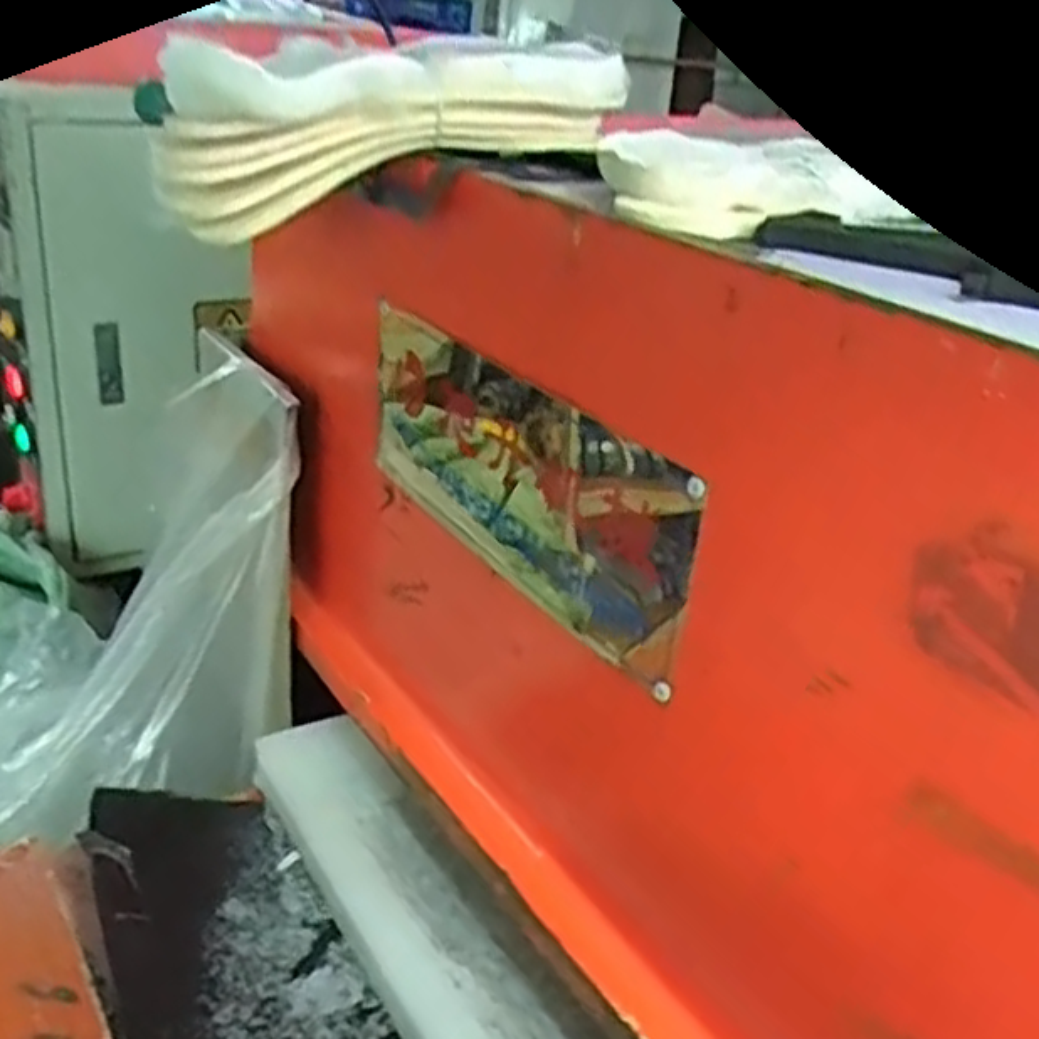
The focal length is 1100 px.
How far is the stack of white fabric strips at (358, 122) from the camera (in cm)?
54.5
